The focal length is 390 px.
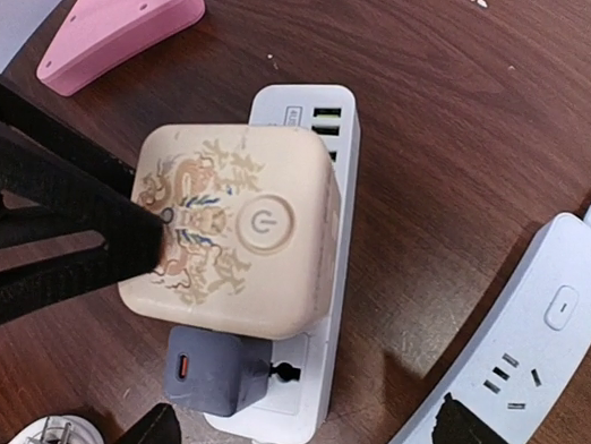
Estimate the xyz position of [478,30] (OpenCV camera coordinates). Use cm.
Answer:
(11.1, -11.7, 19.5)

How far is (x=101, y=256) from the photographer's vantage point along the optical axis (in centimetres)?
8.7

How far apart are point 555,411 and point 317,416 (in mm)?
116

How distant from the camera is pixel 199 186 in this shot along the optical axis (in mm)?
100

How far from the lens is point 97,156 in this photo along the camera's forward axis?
4.69 inches

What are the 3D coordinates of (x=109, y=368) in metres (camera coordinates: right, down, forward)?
(-0.107, 0.084, 0.192)

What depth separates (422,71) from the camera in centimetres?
19.5

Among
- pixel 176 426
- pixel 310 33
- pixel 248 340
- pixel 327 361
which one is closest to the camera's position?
pixel 176 426

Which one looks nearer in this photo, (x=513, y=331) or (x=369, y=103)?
(x=513, y=331)

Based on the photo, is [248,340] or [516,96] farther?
[516,96]

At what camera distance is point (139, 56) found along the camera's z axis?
0.809ft

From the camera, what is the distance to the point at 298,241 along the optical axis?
9.3cm

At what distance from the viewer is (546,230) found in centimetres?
14.2

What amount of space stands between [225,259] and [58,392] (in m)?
0.195

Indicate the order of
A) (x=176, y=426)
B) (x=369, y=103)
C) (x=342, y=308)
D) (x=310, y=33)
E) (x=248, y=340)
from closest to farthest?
(x=176, y=426) < (x=248, y=340) < (x=342, y=308) < (x=369, y=103) < (x=310, y=33)

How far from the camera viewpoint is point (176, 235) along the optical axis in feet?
0.323

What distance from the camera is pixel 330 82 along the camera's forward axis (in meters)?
0.206

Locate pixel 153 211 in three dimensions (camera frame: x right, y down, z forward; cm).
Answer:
(-3.9, -0.3, 10.1)

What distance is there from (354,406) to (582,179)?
0.535 feet

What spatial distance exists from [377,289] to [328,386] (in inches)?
1.96

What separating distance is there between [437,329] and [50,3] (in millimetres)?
450

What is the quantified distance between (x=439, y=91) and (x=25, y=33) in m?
0.399

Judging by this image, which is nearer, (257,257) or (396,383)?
(257,257)
